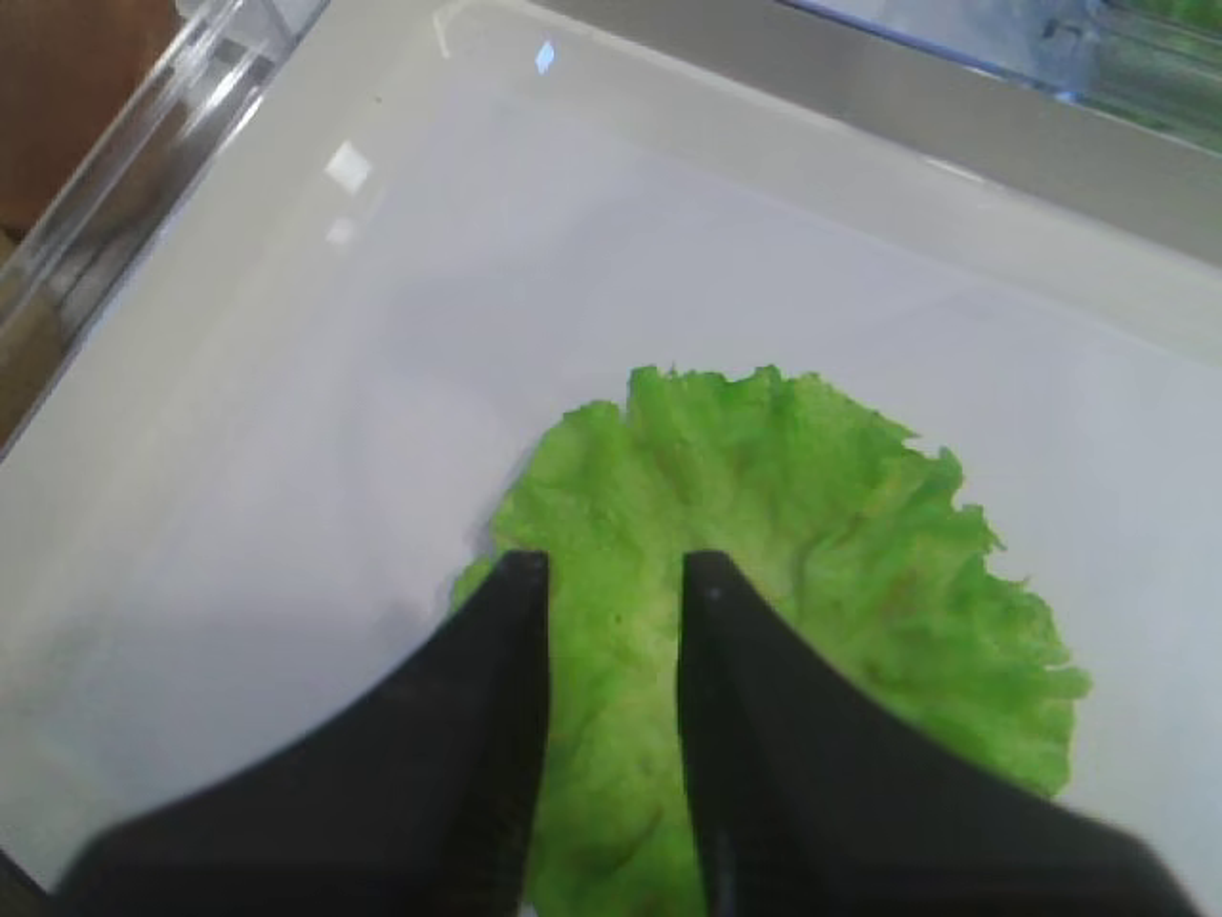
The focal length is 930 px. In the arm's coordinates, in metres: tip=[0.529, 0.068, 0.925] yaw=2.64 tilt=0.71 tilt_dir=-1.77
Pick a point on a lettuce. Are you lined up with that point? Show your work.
Lettuce: at (800, 553)
Going straight down, the gripper lands at: (708, 656)
Error right in the image: about 0.020 m
Error up in the image: about 0.021 m
Image right, in the arm's axes = (cos(yaw), sin(yaw)) = (cos(2.64), sin(2.64)) = (-0.877, 0.481)
Image up, in the arm's axes = (-sin(yaw), cos(yaw)) = (-0.481, -0.877)
Move = error right * image right + error up * image up = 0.020 * (-0.877, 0.481) + 0.021 * (-0.481, -0.877) = (-0.028, -0.009) m
Target = tip + move = (0.529, 0.068) + (-0.028, -0.009) = (0.501, 0.059) m
Distance to move = sqrt((-0.028)^2 + (-0.009)^2) = 0.029 m
Lined up (within 0.02 m)? 0.029 >= 0.02, so no
